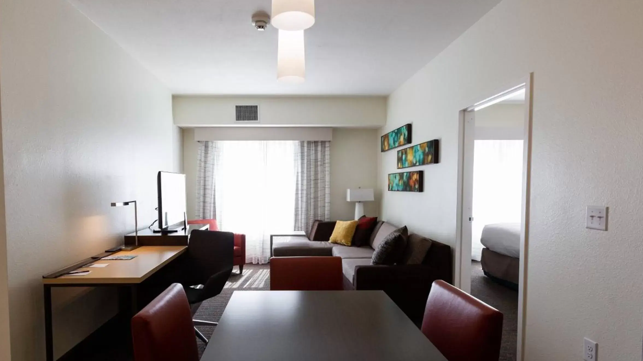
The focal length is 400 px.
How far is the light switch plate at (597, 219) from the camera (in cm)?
196.6
